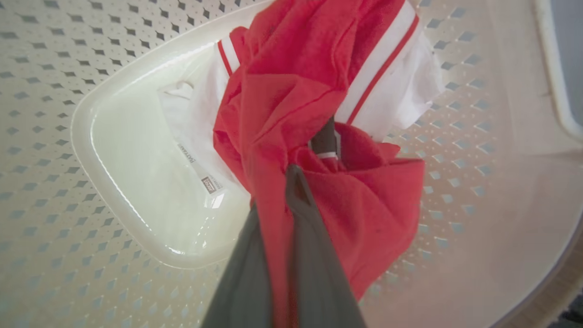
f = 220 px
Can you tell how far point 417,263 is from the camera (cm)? 14.1 cm
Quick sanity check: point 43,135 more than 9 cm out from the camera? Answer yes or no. yes
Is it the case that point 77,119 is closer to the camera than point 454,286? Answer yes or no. no
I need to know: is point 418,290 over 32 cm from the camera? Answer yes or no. no
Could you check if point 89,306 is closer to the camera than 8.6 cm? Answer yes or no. no
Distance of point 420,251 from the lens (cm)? 14.6 cm
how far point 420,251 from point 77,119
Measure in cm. 26.6 cm
